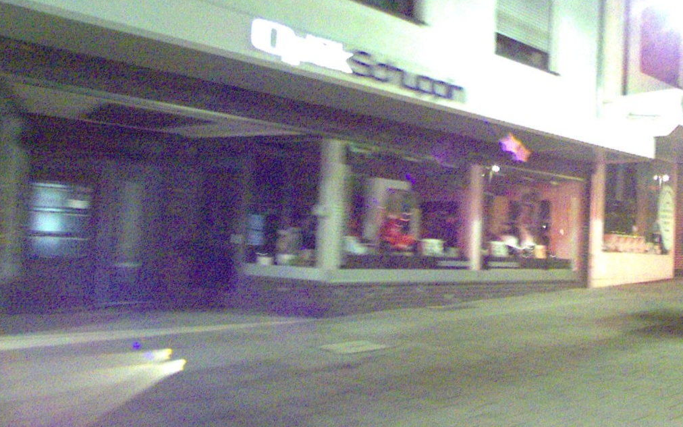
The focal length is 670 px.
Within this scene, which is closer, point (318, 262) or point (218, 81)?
point (218, 81)

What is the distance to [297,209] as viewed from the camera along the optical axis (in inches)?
665

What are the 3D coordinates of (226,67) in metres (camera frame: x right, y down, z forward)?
(-1.36, -1.65, 7.88)

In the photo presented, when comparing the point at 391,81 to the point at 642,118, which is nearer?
the point at 391,81

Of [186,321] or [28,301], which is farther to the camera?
[28,301]

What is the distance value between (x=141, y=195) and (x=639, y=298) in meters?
8.84

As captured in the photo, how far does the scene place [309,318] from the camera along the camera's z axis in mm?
9126

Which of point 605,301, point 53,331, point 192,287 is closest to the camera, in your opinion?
point 53,331

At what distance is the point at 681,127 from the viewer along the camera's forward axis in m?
13.4

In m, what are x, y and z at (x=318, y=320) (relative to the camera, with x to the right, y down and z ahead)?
(-0.31, 1.38, 9.00)

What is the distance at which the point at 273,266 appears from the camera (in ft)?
32.2

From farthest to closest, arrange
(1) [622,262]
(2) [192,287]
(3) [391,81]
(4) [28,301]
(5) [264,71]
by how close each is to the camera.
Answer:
(1) [622,262] > (2) [192,287] > (4) [28,301] > (3) [391,81] > (5) [264,71]

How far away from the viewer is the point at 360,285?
9.84m

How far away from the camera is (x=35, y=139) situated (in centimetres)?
913

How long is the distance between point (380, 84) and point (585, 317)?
176 inches

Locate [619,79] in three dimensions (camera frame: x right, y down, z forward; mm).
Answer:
(5848, -2707, 14241)

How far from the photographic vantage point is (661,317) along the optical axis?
9.77m

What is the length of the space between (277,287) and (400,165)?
8607 mm

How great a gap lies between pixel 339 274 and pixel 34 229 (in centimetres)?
423

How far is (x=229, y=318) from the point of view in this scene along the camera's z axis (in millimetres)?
8623

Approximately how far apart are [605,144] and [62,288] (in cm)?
938

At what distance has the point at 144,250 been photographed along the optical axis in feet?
33.7

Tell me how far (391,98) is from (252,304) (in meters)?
3.56
